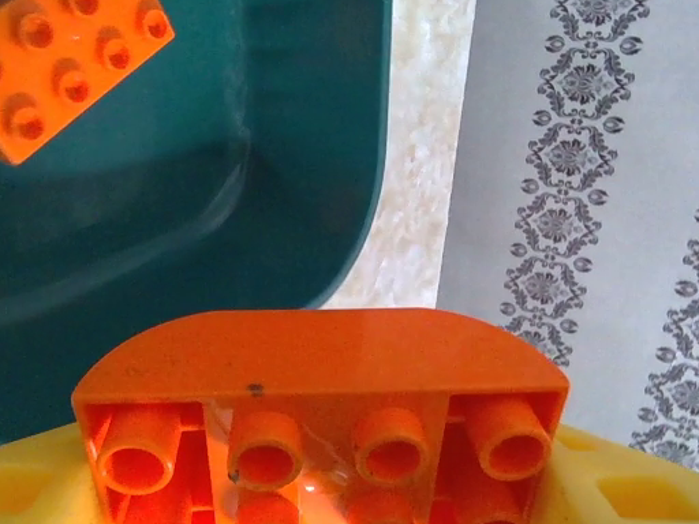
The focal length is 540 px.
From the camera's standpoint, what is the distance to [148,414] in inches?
2.68

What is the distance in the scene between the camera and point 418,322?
85 mm

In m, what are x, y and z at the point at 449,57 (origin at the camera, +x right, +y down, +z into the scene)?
(0.071, -0.145, 0.381)

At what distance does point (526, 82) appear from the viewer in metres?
0.459

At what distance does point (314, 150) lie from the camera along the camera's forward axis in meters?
0.208

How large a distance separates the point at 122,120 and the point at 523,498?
162 mm

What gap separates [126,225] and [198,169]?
3.7cm

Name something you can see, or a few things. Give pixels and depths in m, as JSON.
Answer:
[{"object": "teal dish", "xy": [301, 122], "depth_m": 0.206}]

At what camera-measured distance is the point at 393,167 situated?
0.351 meters

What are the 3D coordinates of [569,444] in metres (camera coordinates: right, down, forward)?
(0.033, 0.027, 0.083)

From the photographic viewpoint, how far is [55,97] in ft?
0.444

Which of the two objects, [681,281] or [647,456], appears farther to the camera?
[681,281]

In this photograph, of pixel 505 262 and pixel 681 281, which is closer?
pixel 681 281

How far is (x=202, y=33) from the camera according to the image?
0.623 ft

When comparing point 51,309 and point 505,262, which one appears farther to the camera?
point 505,262

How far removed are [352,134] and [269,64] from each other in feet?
0.141

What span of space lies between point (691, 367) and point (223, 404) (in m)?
0.483

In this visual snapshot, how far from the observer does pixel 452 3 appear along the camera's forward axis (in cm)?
36.5
